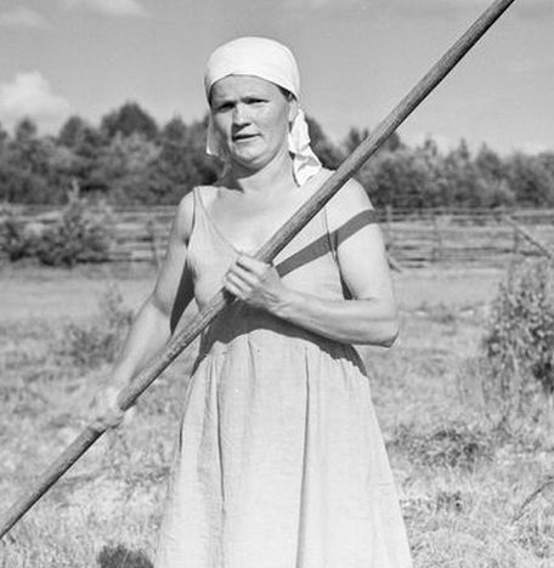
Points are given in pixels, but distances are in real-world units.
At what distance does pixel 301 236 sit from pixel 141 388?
47cm

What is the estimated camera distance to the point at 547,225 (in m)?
24.0

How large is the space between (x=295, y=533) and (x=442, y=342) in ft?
24.7

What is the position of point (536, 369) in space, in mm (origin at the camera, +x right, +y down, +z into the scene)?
(1637, 540, 7201)

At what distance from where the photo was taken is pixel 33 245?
74.5ft

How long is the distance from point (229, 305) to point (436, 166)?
40.0 m

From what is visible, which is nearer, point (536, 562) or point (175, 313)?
point (175, 313)

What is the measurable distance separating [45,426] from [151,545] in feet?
8.48

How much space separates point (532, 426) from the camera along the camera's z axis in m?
5.99

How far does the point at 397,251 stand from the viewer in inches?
889

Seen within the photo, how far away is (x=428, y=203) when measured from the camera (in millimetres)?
39261

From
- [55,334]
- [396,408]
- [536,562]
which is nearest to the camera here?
[536,562]

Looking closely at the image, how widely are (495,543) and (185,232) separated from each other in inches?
74.5

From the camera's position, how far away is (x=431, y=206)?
38881 millimetres

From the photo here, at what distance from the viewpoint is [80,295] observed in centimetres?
1687

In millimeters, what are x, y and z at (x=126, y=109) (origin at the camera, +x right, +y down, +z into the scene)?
(-8086, -9417, 62734)

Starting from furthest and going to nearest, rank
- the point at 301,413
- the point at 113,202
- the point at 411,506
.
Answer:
the point at 113,202
the point at 411,506
the point at 301,413

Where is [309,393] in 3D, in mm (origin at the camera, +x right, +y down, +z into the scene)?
(69, 234, 2447)

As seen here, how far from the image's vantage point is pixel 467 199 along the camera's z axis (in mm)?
41654

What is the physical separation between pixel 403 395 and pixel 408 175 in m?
33.3

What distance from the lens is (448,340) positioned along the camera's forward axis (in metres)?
10.1

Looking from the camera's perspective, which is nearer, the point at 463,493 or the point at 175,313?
the point at 175,313

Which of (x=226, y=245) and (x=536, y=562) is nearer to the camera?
(x=226, y=245)
